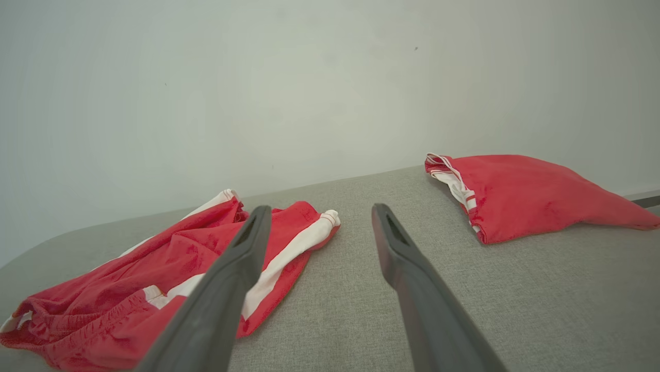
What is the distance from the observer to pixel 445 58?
1.785 feet

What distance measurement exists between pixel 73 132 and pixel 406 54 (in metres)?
0.821

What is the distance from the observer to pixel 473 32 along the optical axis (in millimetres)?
523

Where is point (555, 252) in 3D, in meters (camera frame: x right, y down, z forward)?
(0.220, 0.065, 0.239)

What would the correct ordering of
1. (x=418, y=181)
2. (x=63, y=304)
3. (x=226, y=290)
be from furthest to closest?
(x=418, y=181) > (x=63, y=304) > (x=226, y=290)

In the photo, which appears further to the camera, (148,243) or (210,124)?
(210,124)

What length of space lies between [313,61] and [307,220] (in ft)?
1.281

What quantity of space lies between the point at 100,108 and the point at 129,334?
2.070 feet

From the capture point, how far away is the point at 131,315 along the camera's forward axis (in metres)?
0.209

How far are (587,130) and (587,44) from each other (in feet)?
0.682

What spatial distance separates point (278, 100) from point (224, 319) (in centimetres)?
57.2

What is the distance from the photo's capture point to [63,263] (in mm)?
388

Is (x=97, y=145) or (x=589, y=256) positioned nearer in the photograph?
(x=589, y=256)

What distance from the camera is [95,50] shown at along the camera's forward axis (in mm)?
535

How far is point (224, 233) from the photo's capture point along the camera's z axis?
310mm

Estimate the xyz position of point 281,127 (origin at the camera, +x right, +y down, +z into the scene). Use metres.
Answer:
(-0.114, -0.137, 0.610)

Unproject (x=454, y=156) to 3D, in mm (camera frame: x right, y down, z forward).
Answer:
(315, -71, 639)

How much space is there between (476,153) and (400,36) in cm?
33.8

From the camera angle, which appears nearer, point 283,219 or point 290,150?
point 283,219

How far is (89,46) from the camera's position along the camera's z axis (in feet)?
1.742

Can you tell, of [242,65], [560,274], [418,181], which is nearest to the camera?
[560,274]

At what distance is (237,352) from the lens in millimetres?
209

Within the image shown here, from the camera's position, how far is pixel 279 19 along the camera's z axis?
516 millimetres
